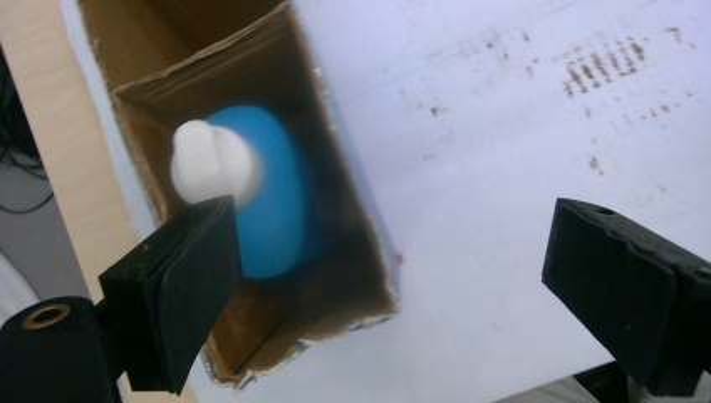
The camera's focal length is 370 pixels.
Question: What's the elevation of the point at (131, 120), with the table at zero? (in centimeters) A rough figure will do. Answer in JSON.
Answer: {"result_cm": 16}

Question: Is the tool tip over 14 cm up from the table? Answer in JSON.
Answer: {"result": true}

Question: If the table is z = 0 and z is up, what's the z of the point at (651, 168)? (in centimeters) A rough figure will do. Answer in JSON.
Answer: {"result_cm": 0}

